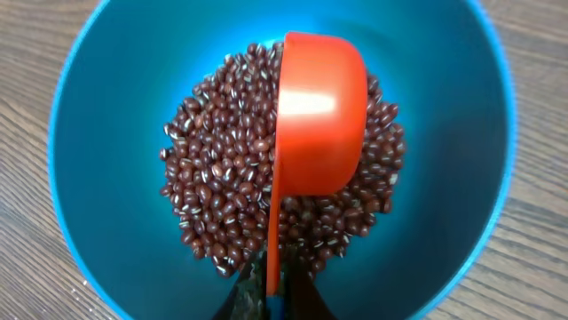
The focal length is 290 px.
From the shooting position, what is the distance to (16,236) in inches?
8.98

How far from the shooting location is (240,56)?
169 mm

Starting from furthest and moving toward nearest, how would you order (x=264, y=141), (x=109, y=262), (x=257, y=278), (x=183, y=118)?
(x=183, y=118), (x=264, y=141), (x=109, y=262), (x=257, y=278)

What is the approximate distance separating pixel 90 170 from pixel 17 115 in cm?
19.4

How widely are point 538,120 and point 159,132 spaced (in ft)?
0.765

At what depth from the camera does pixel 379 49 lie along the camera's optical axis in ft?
0.465

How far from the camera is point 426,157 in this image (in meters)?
0.129

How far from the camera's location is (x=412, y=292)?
0.307 ft

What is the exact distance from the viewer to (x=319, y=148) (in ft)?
0.329

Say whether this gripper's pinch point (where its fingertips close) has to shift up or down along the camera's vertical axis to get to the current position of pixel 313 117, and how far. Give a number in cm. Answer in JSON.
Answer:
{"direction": "up", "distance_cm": 4.9}

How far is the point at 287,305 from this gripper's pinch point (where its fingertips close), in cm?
3.1

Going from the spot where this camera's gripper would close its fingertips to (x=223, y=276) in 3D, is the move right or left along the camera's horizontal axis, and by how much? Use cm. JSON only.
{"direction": "left", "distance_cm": 2.7}

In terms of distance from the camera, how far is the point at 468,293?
17.2 cm

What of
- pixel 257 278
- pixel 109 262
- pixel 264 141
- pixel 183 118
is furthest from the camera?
pixel 183 118

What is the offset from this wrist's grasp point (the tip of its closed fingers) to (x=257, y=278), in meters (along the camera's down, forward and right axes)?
(-0.005, -0.024, -0.006)

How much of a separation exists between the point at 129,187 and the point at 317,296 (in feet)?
0.376

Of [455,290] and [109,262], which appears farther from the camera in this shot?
[455,290]

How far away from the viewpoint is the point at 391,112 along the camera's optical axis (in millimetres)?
146

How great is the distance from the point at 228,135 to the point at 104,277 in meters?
0.082

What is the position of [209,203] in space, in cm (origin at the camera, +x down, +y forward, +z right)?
(2.2, 14.6, -3.7)

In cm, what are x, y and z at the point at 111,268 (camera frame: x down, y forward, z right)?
(4.2, 10.9, -6.5)

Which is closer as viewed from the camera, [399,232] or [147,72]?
[399,232]

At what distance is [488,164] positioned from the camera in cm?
9.2

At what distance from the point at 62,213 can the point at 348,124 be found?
0.111 meters

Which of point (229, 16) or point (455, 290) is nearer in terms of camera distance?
point (229, 16)

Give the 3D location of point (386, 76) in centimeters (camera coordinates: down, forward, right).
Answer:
(-4.2, 14.6, 5.3)

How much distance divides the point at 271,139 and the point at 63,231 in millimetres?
92
